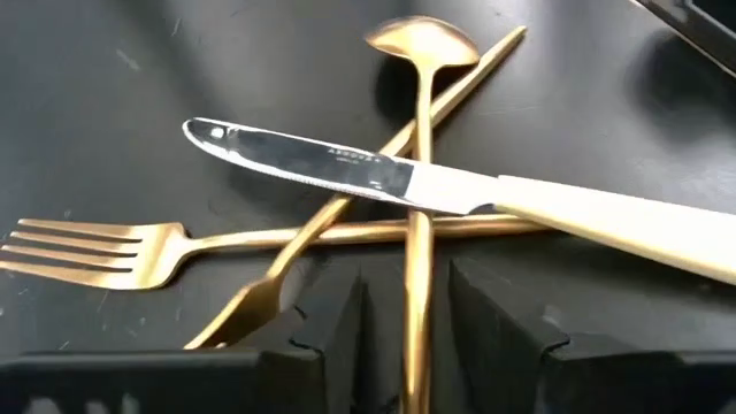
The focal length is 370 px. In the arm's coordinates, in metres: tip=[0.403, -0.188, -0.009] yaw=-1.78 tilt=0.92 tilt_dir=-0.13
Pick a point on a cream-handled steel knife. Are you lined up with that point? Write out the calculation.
Cream-handled steel knife: pixel (460, 190)
Going straight down, the gripper lands at: (406, 275)
Gap right in the picture ≈ 0.016 m
Gap up in the picture ≈ 0.013 m
Picture right, in the arm's axes = (cos(yaw), sin(yaw)) = (cos(-1.78), sin(-1.78)) = (-0.208, -0.978)
Picture up, in the arm's axes = (-sin(yaw), cos(yaw)) = (0.978, -0.208)
Move = gap right × picture right + gap up × picture up = 0.016 × (-0.208, -0.978) + 0.013 × (0.978, -0.208) = (0.009, -0.018) m
Target = tip + move = (0.403, -0.188) + (0.009, -0.018) = (0.412, -0.206) m
Length of the move = √(0.009² + (-0.018)²) = 0.02012 m
Lined up (within 0.02 m)? 0.02012 ≥ 0.02, so no
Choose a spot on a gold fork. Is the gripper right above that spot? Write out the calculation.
Gold fork: pixel (104, 247)
Going straight down, the gripper lands at: (406, 275)
Gap right in the picture ≈ -0.094 m
Gap up in the picture ≈ 0.010 m
Picture right, in the arm's axes = (cos(yaw), sin(yaw)) = (cos(-1.78), sin(-1.78)) = (-0.208, -0.978)
Picture up, in the arm's axes = (-sin(yaw), cos(yaw)) = (0.978, -0.208)
Move = gap right × picture right + gap up × picture up = -0.094 × (-0.208, -0.978) + 0.010 × (0.978, -0.208) = (0.029, 0.090) m
Target = tip + move = (0.403, -0.188) + (0.029, 0.090) = (0.432, -0.098) m
Length of the move = √(0.029² + 0.090²) = 0.095 m
Lined up (within 0.02 m)? 0.095 ≥ 0.02, so no
